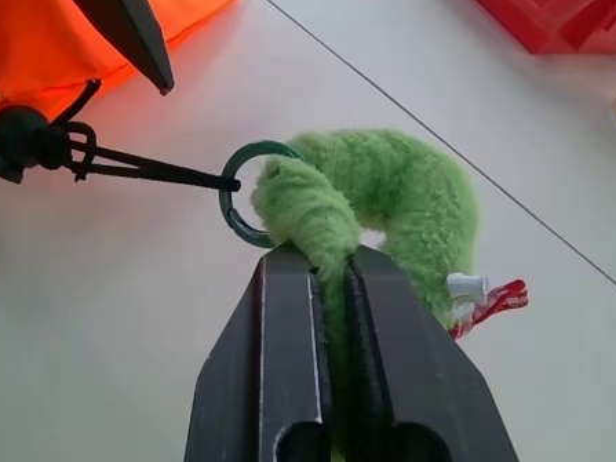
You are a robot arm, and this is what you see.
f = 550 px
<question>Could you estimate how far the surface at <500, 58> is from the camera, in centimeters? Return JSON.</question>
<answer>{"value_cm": 38.2}</answer>
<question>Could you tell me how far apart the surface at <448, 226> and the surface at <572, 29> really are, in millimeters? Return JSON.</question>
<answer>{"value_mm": 368}</answer>
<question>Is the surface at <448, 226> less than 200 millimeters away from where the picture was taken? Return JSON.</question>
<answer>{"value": true}</answer>
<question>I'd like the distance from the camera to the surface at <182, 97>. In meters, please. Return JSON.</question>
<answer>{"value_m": 0.229}</answer>
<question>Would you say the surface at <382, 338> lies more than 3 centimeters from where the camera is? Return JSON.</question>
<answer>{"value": true}</answer>
